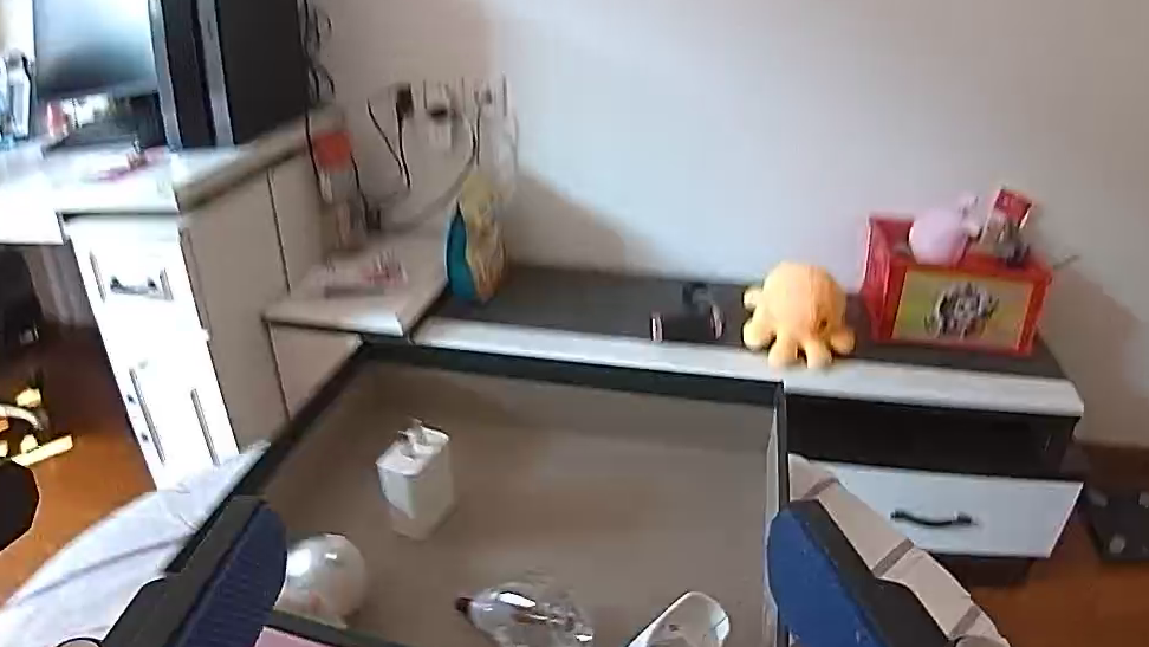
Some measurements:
Which side border of the image, right or left, has more space between it and the silver round toy? right
Cutting the print down the middle and keeping only the right piece, would you still have most of the silver round toy? no
